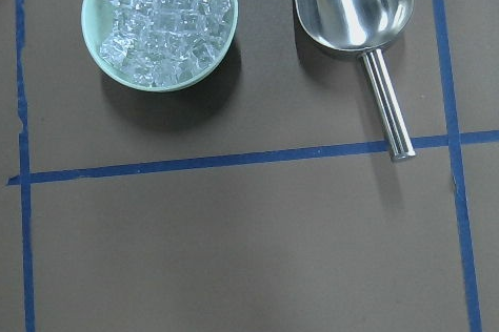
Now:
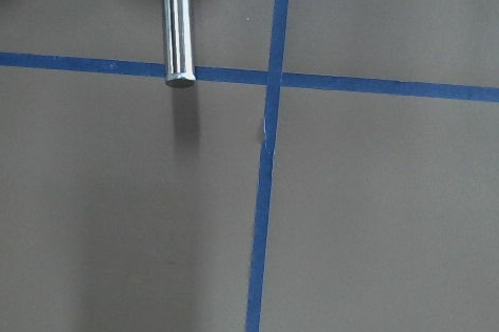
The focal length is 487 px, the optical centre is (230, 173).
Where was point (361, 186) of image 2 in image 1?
out of view
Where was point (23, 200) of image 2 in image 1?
[266, 270]
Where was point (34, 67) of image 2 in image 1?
[256, 163]
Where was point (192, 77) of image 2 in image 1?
[412, 153]
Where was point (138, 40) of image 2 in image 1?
[336, 127]
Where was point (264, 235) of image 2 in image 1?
[472, 267]
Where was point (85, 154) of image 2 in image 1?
[310, 225]
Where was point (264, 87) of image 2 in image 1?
[447, 148]
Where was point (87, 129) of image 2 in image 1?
[308, 205]
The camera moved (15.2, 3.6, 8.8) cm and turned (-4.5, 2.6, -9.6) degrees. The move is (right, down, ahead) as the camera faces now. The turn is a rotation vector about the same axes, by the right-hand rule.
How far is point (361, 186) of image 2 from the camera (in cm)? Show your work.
Match in image 1: out of view, so can't triangulate
Depth ≈ 34.4 cm
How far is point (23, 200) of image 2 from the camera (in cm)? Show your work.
Match in image 1: (266, 270)
Lens distortion: small
Without the rotation = (266, 270) rotated by (4.5, -2.6, 9.6) degrees = (230, 234)
Shift in x = 230 - 23 = 207 px
Pixels from centre = 230 - 230 = 0 px
Depth = (focal length × move right - pixels from centre × move ahead) / shift = (487 × 15.2 - 0 × 8.8) / 207 = (7402.4 - 0) / 207 = 7402.4 / 207 = 35.8 cm
